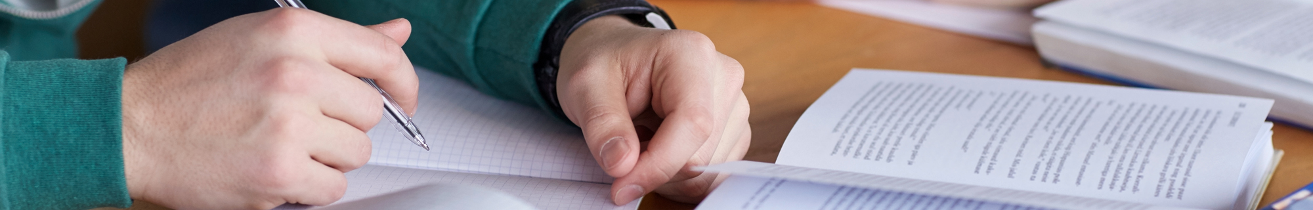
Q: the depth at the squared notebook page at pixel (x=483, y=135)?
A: Approximately 0.498 meters.
